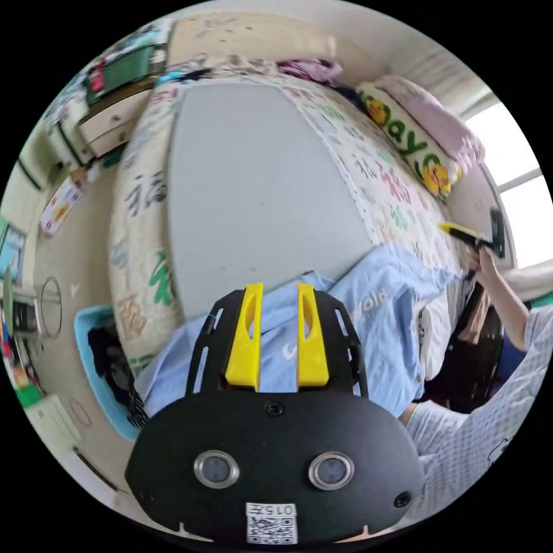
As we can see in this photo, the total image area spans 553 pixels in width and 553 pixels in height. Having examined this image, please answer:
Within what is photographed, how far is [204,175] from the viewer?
29.1cm

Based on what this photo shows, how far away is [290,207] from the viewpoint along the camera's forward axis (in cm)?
34.2

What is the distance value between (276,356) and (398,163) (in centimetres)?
121.2

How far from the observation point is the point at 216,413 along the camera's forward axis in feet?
0.141

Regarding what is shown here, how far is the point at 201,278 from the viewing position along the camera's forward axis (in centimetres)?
26.4

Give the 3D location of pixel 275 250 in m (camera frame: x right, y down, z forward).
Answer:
(-0.007, -0.063, 0.313)

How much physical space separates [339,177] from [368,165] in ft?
0.904

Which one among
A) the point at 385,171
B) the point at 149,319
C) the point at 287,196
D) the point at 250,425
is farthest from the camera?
the point at 385,171

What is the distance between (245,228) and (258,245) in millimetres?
42

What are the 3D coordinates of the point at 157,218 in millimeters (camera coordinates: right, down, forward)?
(-255, -135, 269)

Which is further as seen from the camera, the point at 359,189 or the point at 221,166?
the point at 359,189

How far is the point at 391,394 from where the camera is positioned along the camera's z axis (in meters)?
0.352

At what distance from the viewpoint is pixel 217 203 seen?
292mm

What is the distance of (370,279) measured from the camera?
0.386m

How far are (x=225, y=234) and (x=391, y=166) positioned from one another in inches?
37.26

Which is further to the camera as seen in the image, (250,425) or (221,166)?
(221,166)

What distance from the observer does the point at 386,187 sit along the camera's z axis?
0.525m

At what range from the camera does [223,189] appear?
0.300 meters

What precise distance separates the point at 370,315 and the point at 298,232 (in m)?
0.271

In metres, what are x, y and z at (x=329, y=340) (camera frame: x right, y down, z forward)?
(0.026, 0.029, 0.077)

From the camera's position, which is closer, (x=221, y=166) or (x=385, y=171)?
(x=221, y=166)

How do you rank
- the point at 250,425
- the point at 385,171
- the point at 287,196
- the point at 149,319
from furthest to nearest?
the point at 385,171
the point at 287,196
the point at 149,319
the point at 250,425

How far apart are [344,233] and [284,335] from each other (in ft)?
0.931
